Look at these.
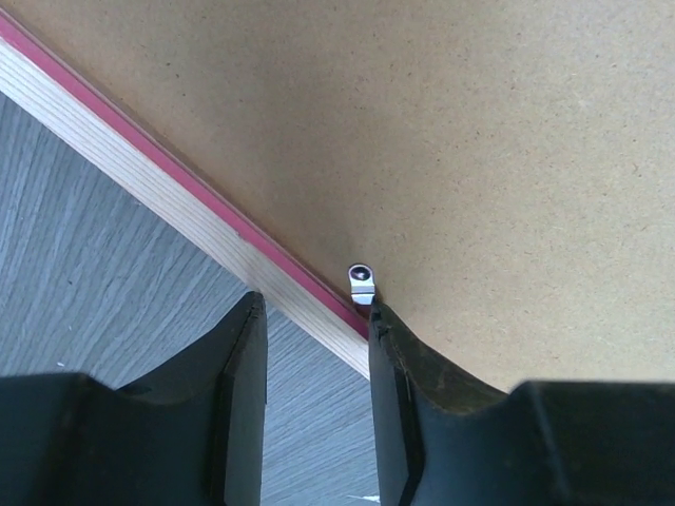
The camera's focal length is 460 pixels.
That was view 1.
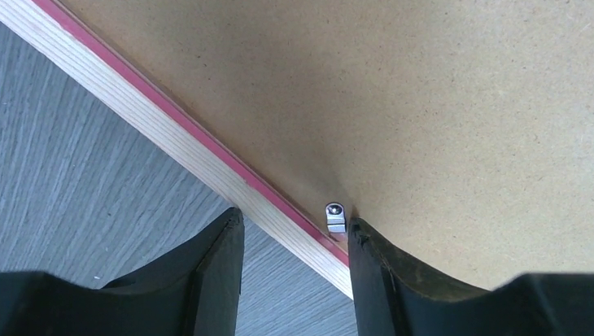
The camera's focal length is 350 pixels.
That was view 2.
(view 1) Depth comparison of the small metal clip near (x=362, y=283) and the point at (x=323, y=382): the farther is the point at (x=323, y=382).
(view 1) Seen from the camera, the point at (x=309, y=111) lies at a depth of 113 millimetres.
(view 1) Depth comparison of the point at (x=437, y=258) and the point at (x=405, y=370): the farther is the point at (x=437, y=258).
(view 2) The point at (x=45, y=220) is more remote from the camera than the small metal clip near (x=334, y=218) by 50 millimetres.
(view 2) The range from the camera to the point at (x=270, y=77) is 120 millimetres.
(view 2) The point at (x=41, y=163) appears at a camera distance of 172 millimetres.
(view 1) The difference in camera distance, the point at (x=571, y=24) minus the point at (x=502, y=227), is -34 millimetres.
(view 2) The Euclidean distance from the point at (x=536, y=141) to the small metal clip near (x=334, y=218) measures 79 millimetres.
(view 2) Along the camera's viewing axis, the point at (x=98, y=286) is 236 millimetres out.
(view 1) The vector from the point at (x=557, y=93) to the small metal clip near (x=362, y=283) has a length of 76 millimetres.
